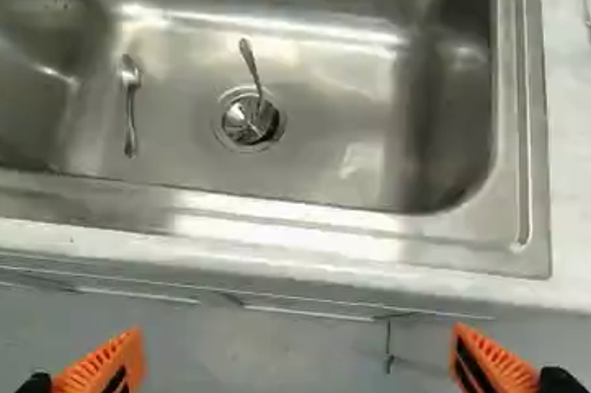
Estimate the round drain's real width, not how big it looks in the image. No need to be exact. Write numbers in words.
Ten centimetres
Can you tell how far the round drain is from the camera? No need to be exact. Write numbers in words.
Fifty-nine centimetres
